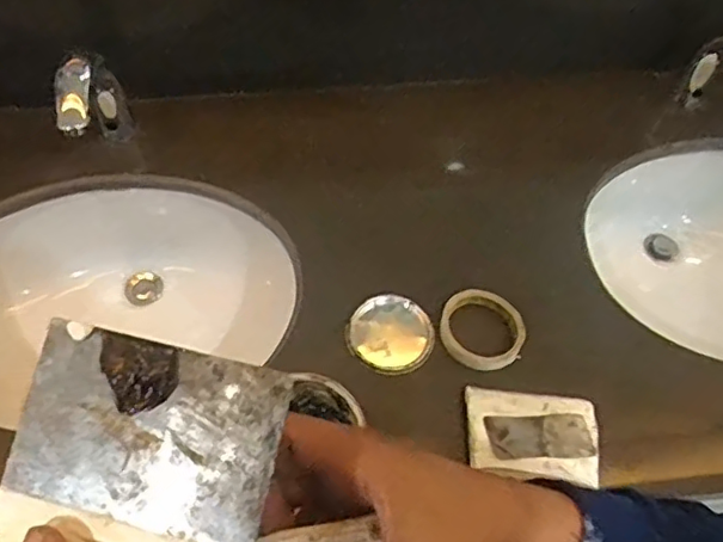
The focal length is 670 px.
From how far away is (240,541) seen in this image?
218 mm

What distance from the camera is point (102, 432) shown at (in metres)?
0.227

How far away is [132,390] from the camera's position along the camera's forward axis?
8.75 inches

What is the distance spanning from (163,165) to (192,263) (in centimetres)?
15.9

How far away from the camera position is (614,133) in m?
1.181

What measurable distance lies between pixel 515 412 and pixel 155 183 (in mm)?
512

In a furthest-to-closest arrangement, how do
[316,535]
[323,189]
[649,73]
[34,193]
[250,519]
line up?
1. [649,73]
2. [323,189]
3. [34,193]
4. [316,535]
5. [250,519]

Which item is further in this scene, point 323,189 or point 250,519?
point 323,189

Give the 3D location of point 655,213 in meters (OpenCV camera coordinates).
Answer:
(0.470, -0.093, 1.091)

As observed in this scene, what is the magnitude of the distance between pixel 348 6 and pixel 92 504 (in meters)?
0.794

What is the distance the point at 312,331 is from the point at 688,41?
0.651 m

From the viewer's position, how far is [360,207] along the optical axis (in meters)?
0.920

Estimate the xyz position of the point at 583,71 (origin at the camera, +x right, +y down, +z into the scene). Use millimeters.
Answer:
(367, -331, 1124)

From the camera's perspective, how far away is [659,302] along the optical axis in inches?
39.21

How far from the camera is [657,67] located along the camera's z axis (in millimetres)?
1023

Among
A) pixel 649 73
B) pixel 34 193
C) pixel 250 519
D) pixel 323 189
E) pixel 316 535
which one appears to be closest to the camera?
pixel 250 519

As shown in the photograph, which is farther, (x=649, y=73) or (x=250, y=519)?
(x=649, y=73)

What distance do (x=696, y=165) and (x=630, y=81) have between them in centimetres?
16.5

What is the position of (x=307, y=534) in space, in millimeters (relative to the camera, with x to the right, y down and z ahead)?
(-23, 114, 290)

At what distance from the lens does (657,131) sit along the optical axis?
3.681ft

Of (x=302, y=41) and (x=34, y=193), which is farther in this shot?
(x=302, y=41)

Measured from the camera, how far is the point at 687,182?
105.6cm

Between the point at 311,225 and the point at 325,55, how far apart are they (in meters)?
0.246
